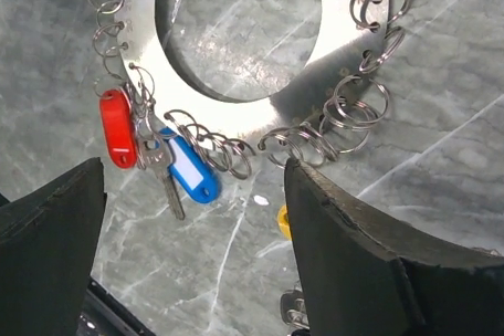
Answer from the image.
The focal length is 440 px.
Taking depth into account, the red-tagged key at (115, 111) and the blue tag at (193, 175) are 0.061 metres apart.
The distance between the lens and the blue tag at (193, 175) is 0.237 metres.
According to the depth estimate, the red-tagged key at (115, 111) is 0.254 metres from the camera.
